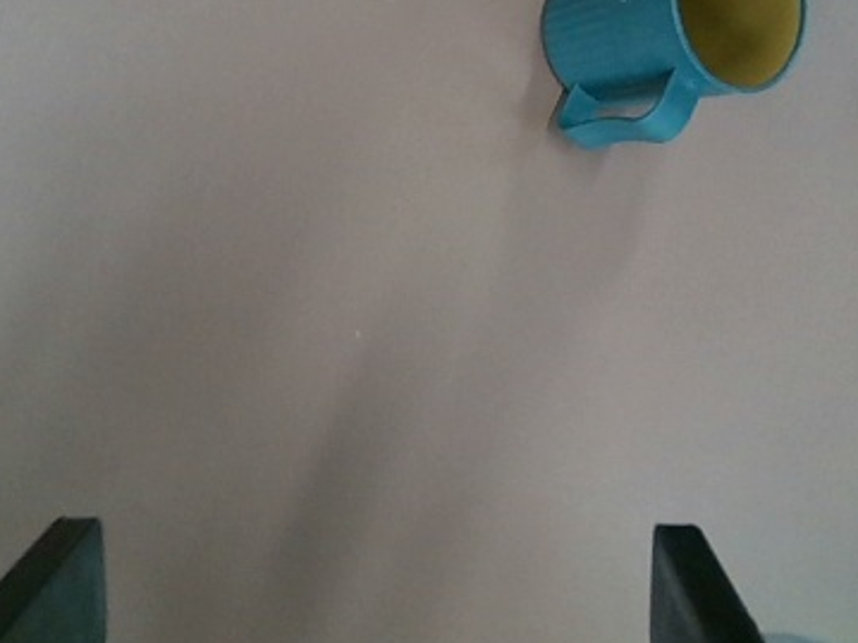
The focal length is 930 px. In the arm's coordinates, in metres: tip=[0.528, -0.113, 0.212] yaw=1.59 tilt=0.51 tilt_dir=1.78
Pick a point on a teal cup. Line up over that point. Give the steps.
Teal cup: at (653, 8)
Where the gripper would land: (143, 355)
Gap right in the picture ≈ 0.195 m
Gap up in the picture ≈ 0.134 m
Picture right, in the arm's axes = (cos(yaw), sin(yaw)) = (cos(1.59), sin(1.59)) = (-0.019, 1.000)
Picture up, in the arm's axes = (-sin(yaw), cos(yaw)) = (-1.000, -0.019)
Move = gap right · picture right + gap up · picture up = 0.195 · (-0.019, 1.000) + 0.134 · (-1.000, -0.019) = (-0.138, 0.192) m
Target = tip + move = (0.528, -0.113) + (-0.138, 0.192) = (0.390, 0.079) m
Distance to move = √((-0.138)² + 0.192²) = 0.236 m
Lined up before moving (within 0.02 m)? 0.236 ≥ 0.02, so no
